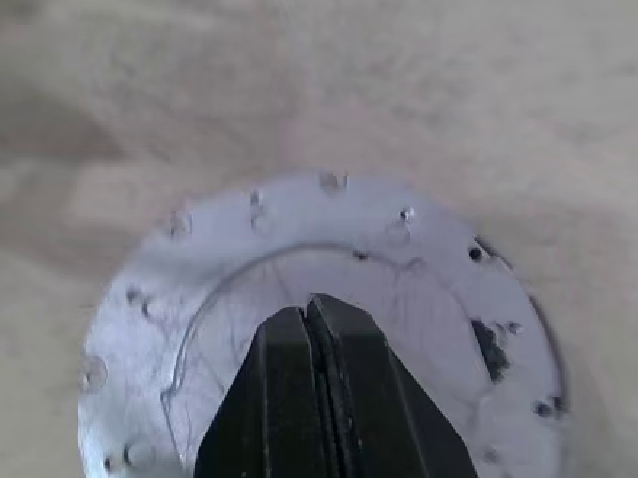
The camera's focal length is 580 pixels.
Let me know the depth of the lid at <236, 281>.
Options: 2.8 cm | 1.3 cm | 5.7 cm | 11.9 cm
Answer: 11.9 cm
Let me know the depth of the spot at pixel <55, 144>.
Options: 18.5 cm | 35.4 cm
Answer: 18.5 cm
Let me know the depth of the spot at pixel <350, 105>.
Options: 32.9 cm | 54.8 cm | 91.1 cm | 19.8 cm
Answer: 19.8 cm
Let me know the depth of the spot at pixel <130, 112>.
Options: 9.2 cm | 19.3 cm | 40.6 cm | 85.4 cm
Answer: 19.3 cm
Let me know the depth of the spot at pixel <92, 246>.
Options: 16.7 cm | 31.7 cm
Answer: 16.7 cm
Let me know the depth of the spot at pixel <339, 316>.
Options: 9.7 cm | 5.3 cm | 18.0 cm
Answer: 9.7 cm
